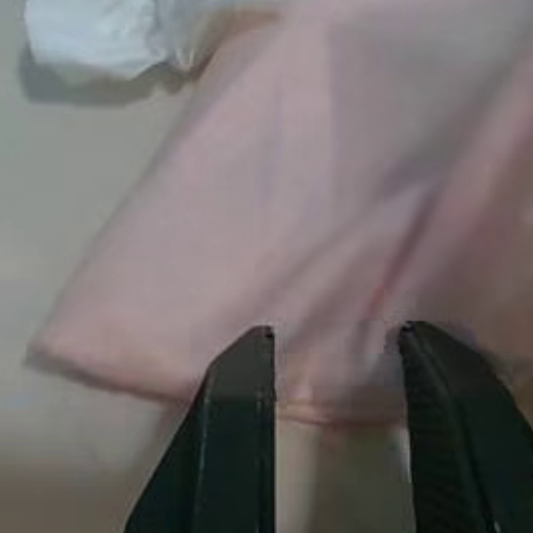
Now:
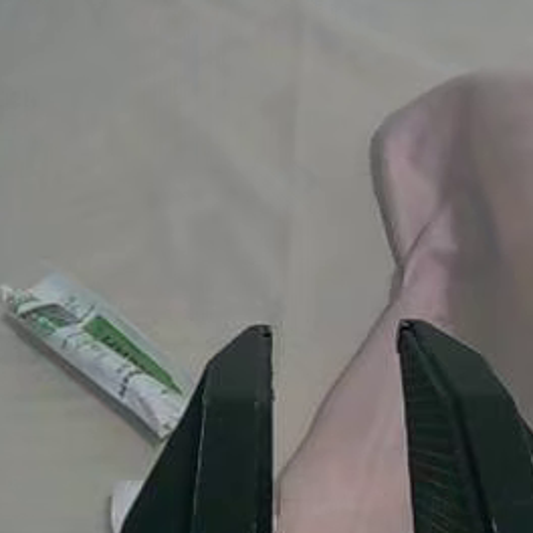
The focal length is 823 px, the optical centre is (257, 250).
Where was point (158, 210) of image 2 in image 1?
out of view
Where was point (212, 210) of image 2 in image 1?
out of view
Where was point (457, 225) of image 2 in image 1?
out of view
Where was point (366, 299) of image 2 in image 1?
out of view
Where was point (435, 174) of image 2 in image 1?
out of view
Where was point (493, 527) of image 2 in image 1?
on the gripper
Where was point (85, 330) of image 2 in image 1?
out of view
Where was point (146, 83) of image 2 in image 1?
out of view
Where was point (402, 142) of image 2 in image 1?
out of view
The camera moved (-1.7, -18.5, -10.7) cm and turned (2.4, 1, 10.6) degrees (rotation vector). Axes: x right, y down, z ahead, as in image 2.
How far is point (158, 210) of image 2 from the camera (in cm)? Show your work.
In image 1: out of view, so can't triangulate
Estimated depth ≈ 47.5 cm
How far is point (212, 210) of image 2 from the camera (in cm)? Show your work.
In image 1: out of view, so can't triangulate
Estimated depth ≈ 46.9 cm
